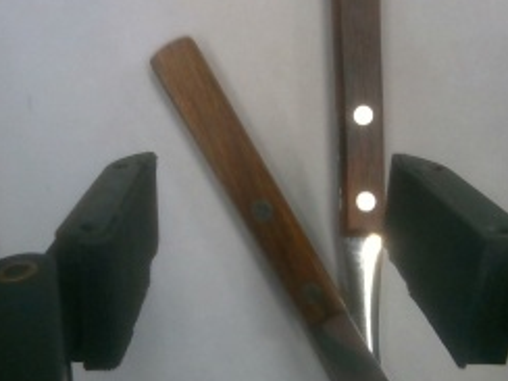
- The lighter brown handle located at x=180, y=65, length end to end? Reply in plain English.
- The object referred to as the lighter brown handle located at x=180, y=65 is roughly 97 millimetres long.
- Set the gripper width for the lighter brown handle located at x=180, y=65: how wide is it? Reply in plain English.
- The lighter brown handle located at x=180, y=65 has a width of 14 millimetres.
